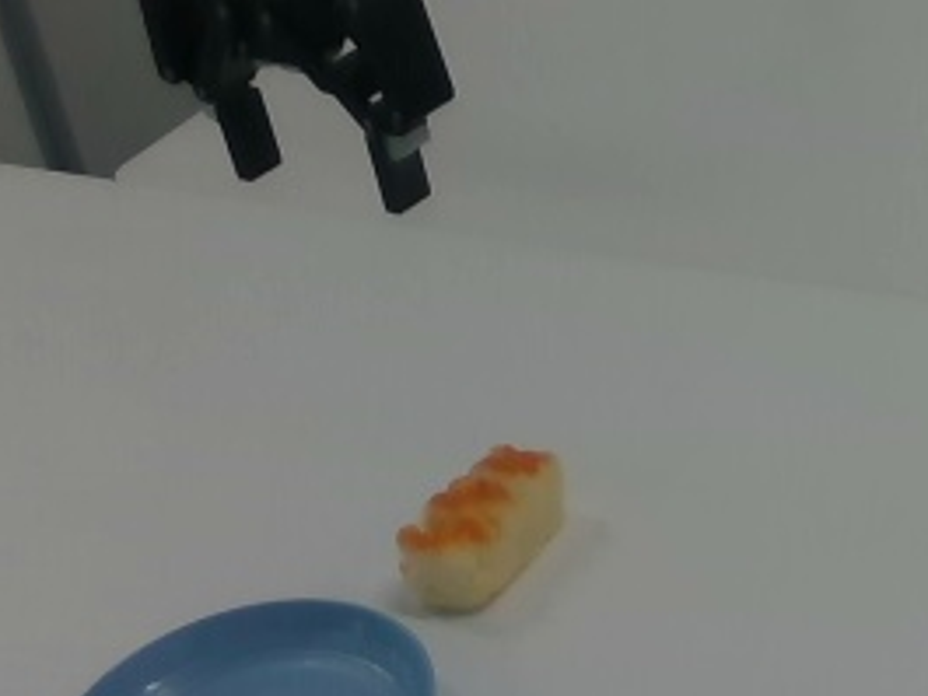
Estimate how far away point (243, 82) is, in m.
0.917
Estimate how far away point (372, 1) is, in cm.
81.6
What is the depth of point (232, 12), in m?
0.858
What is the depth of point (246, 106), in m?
0.920
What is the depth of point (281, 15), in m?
0.843
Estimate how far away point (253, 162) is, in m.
0.929
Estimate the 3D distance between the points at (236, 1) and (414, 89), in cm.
8.5
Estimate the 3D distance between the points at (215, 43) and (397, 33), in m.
0.096
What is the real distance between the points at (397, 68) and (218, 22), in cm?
8.9
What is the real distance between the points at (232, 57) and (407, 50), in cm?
10.3
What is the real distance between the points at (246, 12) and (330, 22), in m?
0.044
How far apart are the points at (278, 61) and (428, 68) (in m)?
0.070
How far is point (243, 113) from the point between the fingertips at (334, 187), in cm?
5.3
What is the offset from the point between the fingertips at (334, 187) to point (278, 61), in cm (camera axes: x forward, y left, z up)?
-4.3, 1.4, 4.7
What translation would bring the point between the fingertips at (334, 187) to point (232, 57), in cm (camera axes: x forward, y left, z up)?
-1.8, 3.9, 5.3
